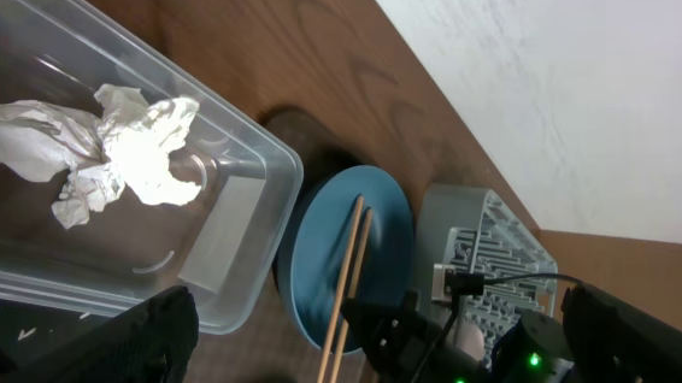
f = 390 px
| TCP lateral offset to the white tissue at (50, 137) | Left: 18.8 cm |
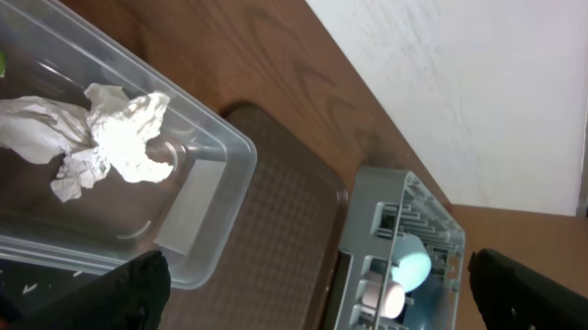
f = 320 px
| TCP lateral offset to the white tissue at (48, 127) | Left: 18.7 cm |
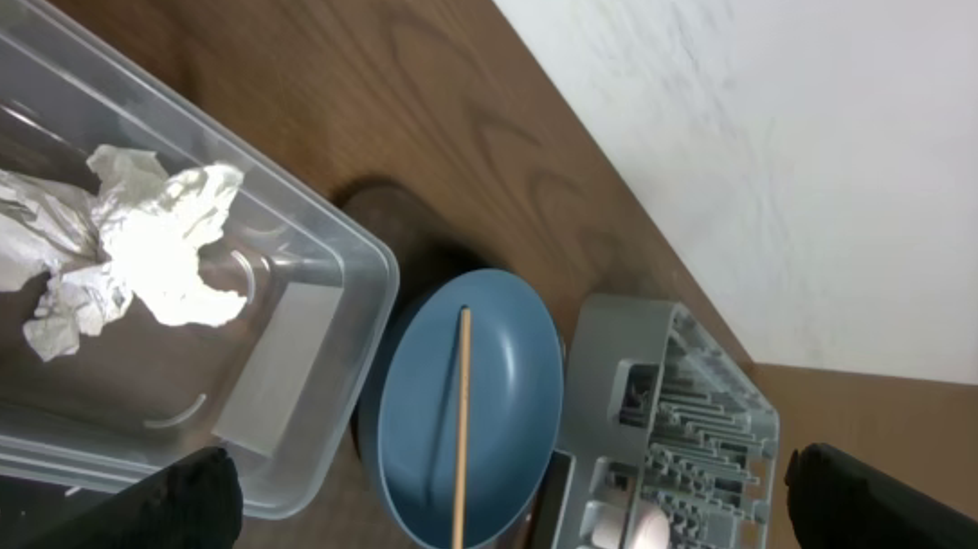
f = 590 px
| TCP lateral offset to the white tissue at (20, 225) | Left: 18.8 cm |
